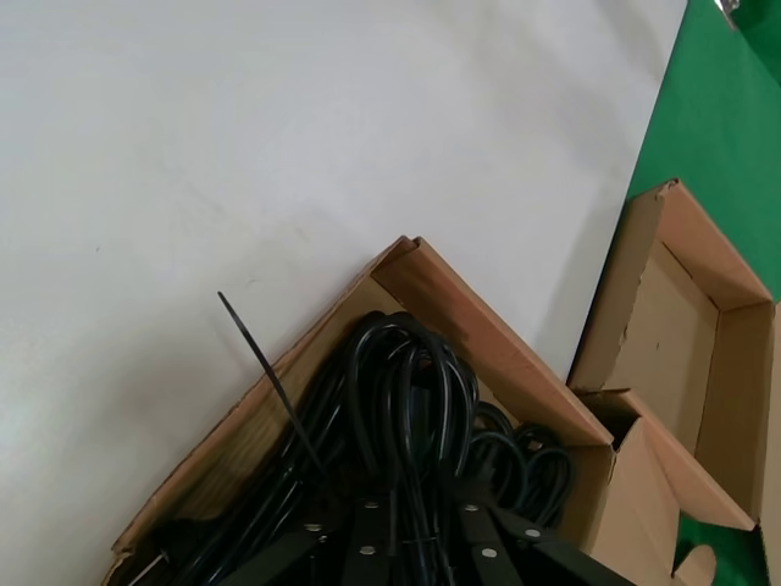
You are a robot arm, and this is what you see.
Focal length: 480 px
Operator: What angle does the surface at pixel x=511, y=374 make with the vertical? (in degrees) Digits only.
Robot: 2
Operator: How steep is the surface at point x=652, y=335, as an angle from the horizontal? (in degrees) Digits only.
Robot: 1
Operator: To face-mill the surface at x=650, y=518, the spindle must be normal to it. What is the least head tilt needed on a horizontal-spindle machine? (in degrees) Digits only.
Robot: 73
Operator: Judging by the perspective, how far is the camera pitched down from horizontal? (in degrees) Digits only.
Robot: 55
